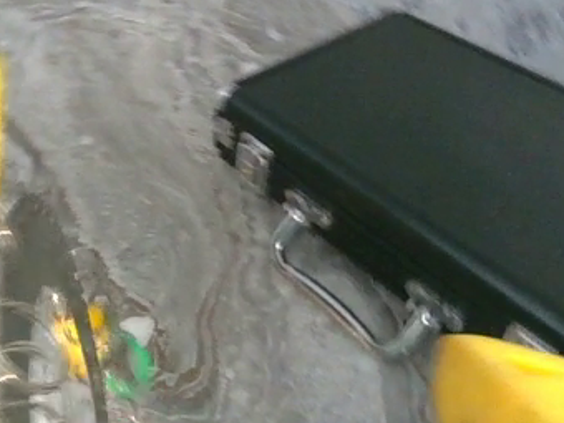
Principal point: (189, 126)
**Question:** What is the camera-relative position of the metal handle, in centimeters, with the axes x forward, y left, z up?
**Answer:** (34.2, -12.7, -10.0)

